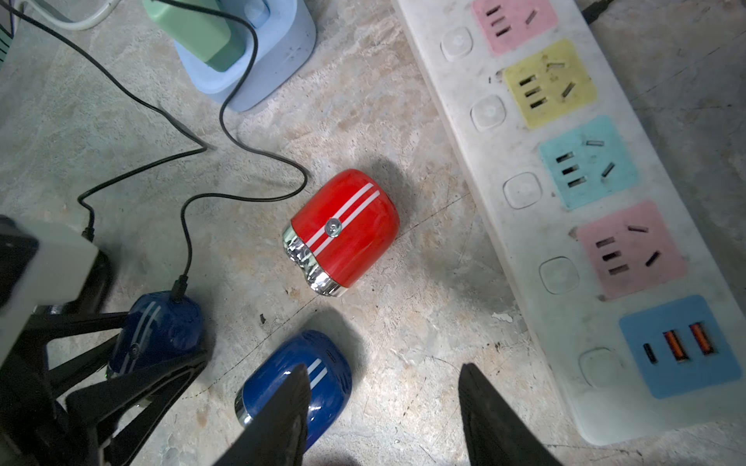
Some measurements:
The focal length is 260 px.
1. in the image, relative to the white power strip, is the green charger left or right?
left
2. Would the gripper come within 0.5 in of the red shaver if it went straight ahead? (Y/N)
N
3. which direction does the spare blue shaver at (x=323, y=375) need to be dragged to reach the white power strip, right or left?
right
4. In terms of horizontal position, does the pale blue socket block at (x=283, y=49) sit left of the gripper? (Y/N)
Y
